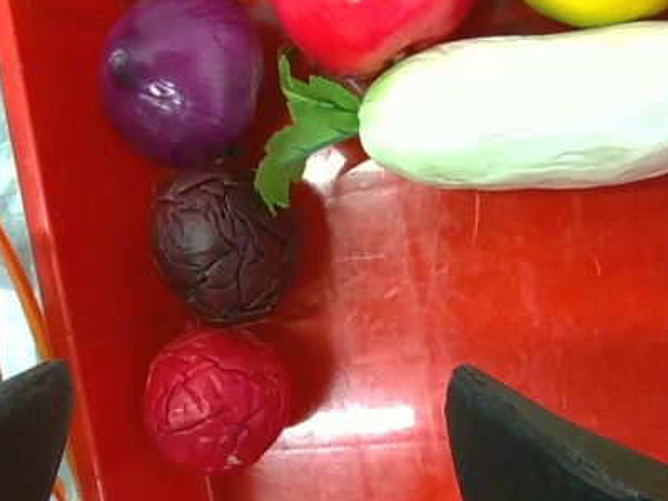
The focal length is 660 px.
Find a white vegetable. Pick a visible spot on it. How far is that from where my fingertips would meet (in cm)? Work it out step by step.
Where the fingertips would meet: at (253, 380), depth: about 14.9 cm
White vegetable: at (622, 102), depth: about 20.8 cm
Forward = object depth - fingertip depth = 20.8 - 14.9 = 5.9 cm
Right of the fingertips: about 11.6 cm
Down from the fingertips: about -8.1 cm
Straight-line distance = sqrt(forward^2 + right^2 + down^2) = sqrt(5.9^2 + 11.6^2 + (-8.1)^2) = 15.3 cm
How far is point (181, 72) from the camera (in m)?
0.261
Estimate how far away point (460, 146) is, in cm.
22.7
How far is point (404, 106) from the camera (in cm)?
23.3
